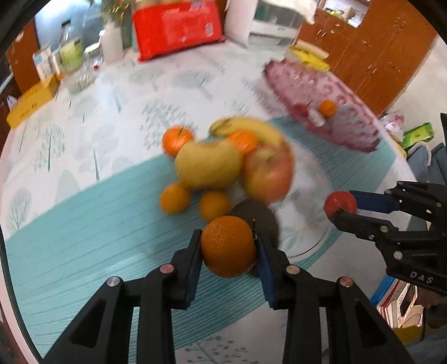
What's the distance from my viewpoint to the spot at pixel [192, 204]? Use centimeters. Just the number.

21.4

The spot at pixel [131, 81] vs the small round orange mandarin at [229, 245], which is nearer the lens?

small round orange mandarin at [229, 245]

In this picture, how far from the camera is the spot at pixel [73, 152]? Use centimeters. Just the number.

22.0

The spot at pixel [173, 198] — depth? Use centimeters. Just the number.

18.5

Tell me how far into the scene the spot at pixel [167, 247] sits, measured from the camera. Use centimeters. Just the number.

18.5

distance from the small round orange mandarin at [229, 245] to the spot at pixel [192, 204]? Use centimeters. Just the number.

12.5

